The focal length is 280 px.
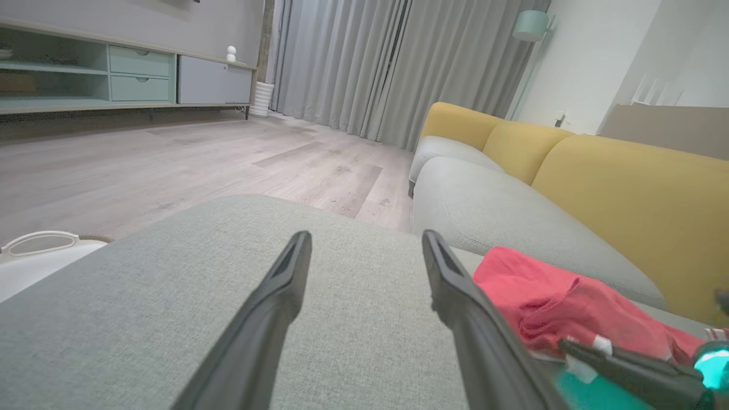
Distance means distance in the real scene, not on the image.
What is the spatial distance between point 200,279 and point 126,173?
1274mm

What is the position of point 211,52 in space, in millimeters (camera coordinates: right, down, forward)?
(-1358, -1471, 2430)

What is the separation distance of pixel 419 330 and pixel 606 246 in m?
0.826

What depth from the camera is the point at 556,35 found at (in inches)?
99.59

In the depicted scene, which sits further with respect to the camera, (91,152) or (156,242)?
(91,152)

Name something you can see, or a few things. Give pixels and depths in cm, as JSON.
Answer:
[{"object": "garment", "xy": [557, 307], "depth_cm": 22.0}, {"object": "yellow-backed sofa", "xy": [598, 171], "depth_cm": 106.3}]

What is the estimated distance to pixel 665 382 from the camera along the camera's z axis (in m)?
0.166

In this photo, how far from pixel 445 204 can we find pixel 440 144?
1396mm

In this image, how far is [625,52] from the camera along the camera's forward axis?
151.5 centimetres

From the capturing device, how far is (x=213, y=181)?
4.269 feet

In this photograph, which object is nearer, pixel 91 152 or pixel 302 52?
pixel 91 152

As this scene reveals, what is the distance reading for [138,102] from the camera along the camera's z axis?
5.209 feet

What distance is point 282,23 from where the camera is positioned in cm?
331.9

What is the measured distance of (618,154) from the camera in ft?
3.328

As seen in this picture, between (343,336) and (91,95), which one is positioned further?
(91,95)

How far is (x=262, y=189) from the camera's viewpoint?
137.1 cm

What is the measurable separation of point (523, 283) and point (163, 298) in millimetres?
332

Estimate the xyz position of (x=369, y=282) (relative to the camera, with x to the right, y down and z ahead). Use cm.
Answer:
(0.6, 7.1, 30.6)
